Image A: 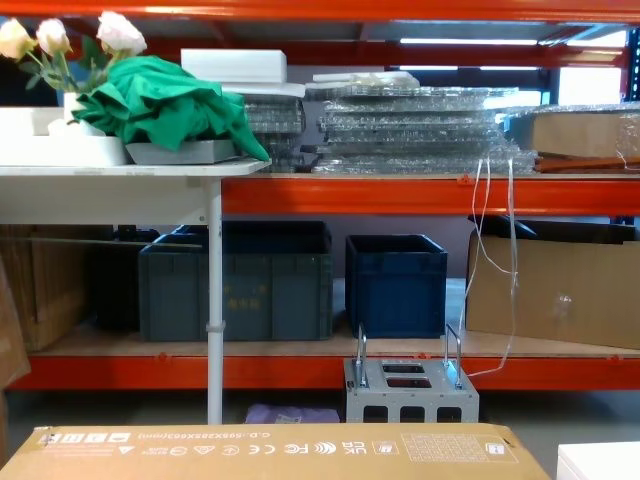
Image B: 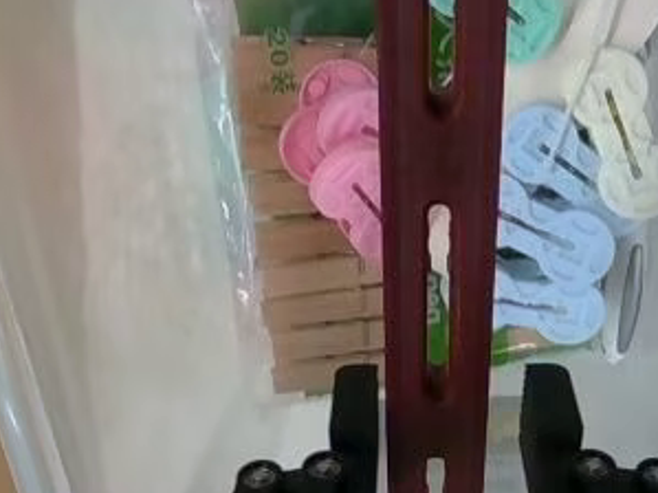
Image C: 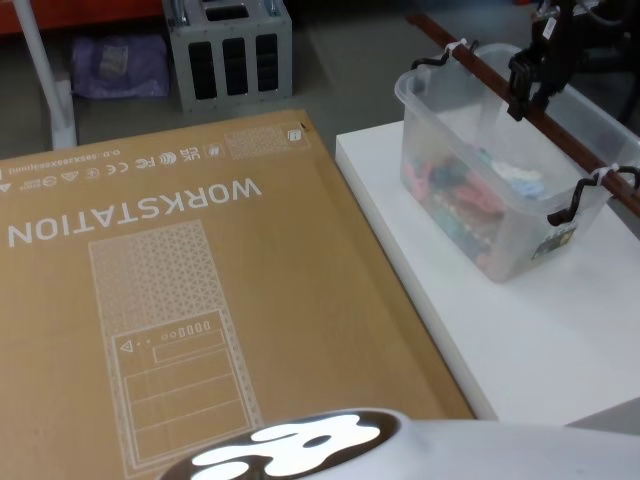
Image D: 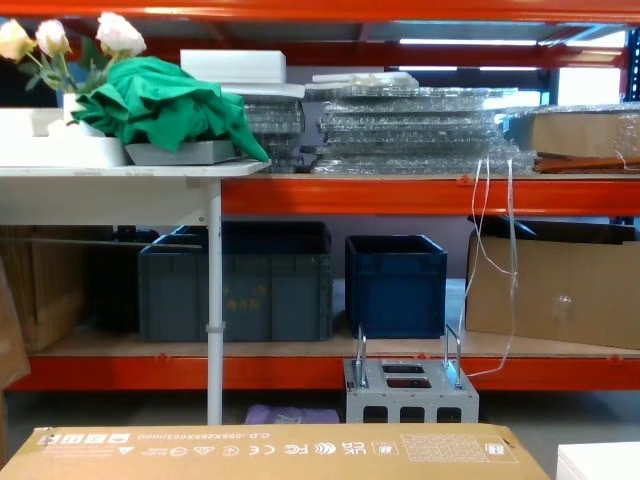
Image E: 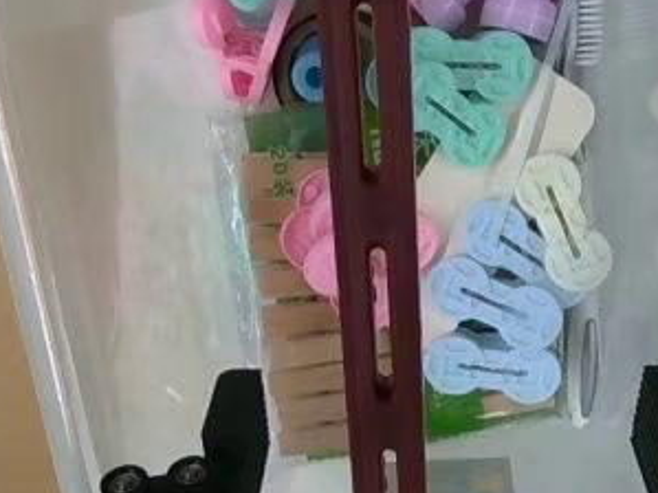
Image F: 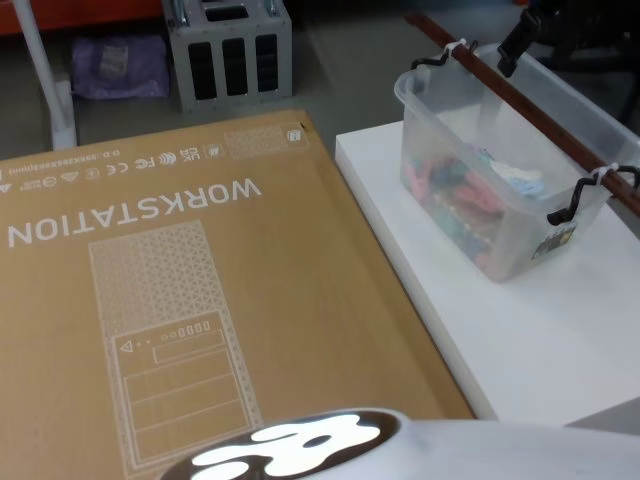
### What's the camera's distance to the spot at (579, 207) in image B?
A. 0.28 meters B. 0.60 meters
A

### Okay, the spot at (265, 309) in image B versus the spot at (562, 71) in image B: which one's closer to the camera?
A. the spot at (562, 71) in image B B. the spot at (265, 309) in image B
A

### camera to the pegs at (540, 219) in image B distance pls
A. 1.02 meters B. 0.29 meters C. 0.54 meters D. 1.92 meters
B

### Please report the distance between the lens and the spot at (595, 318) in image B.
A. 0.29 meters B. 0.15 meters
A

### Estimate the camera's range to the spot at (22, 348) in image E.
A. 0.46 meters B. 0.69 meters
A

